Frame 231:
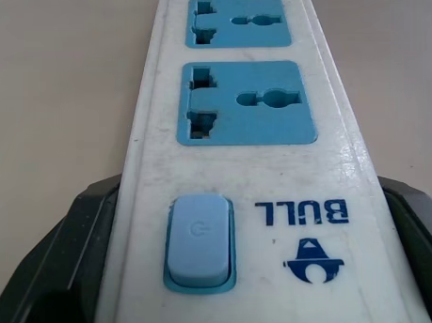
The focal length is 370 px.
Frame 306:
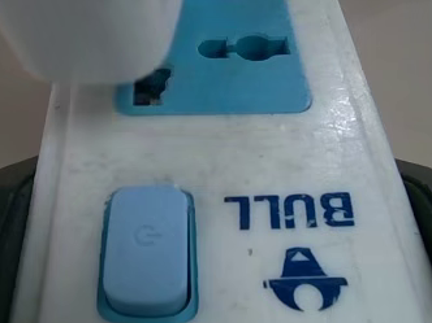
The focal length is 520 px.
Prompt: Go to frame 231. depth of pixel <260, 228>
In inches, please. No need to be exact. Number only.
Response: 3

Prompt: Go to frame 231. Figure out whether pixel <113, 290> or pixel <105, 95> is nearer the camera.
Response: pixel <113, 290>

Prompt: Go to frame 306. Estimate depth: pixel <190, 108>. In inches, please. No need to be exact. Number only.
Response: 3

